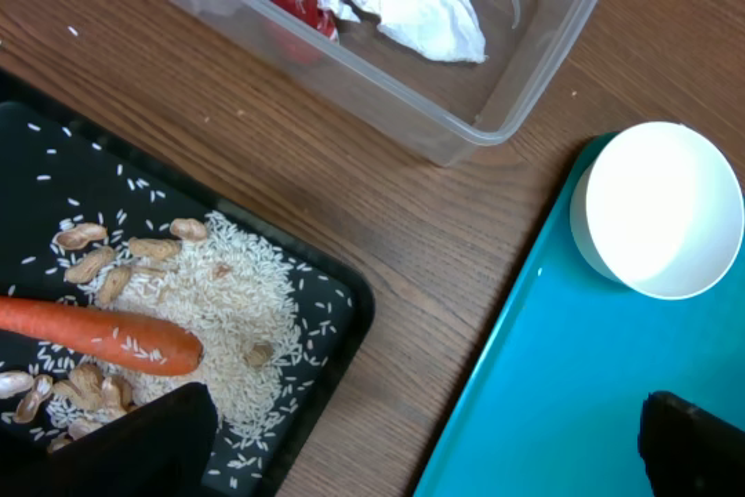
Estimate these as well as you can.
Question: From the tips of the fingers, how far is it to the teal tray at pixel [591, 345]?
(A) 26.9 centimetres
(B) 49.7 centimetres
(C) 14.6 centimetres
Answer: A

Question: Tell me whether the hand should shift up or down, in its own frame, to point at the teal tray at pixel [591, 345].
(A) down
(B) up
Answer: A

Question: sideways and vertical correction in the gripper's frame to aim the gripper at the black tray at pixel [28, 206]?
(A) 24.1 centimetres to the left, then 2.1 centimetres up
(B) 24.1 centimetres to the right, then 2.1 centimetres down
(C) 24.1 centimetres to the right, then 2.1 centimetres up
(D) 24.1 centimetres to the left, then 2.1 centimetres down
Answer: D

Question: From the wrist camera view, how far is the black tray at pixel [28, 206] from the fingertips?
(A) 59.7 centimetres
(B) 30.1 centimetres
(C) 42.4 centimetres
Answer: B

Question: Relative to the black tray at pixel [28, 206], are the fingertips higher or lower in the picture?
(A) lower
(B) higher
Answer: A

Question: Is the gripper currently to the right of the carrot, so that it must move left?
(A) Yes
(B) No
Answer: A

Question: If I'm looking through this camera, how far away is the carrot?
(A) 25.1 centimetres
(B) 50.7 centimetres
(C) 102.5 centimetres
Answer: A

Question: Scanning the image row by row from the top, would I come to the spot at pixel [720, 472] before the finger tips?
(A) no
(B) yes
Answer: A

